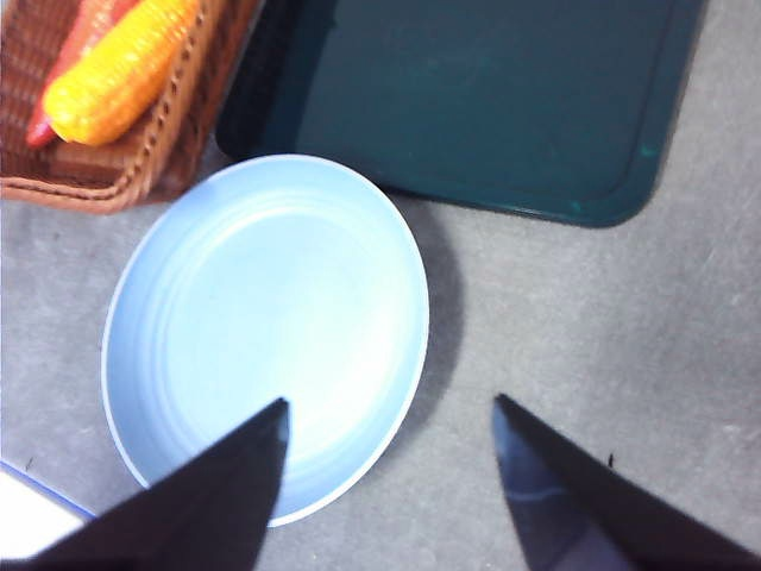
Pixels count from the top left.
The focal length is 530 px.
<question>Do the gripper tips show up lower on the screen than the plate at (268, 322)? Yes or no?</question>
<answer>yes</answer>
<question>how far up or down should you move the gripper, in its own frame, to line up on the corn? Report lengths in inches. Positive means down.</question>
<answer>-3.0</answer>
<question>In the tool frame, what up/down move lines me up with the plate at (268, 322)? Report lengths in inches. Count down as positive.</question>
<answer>2.4</answer>
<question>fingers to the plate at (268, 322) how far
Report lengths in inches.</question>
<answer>7.9</answer>
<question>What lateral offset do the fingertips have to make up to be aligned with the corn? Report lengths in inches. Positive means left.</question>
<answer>6.7</answer>
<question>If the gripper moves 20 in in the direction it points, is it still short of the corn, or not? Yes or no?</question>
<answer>no</answer>
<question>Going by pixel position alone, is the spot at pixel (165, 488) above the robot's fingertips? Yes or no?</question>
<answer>no</answer>
